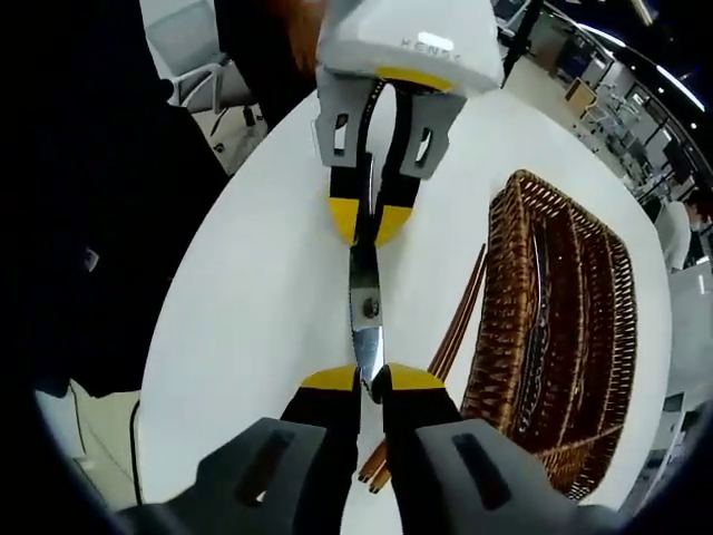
So how far away from us is the surface at x=333, y=122 in this picture?
A: 34.1 centimetres
B: 12.7 centimetres
C: 20.8 centimetres
B
Estimate how far from the lens the surface at x=409, y=391 is.
A: 4.0 centimetres
B: 8.4 centimetres
B
From the camera, how far is the surface at x=410, y=140?
A: 6.4 centimetres
B: 9.5 centimetres
C: 14.2 centimetres
D: 4.3 centimetres
C
Length of the straight line joining the surface at x=410, y=128 and the surface at x=382, y=207?
A: 6.6 centimetres
B: 10.1 centimetres
A
is the surface at x=382, y=207 nearer to camera compared to the surface at x=352, y=158
A: Yes
B: No
B
Seen from the camera, which is farther off, the surface at x=400, y=215 or the surface at x=410, y=128?
A: the surface at x=410, y=128
B: the surface at x=400, y=215
B
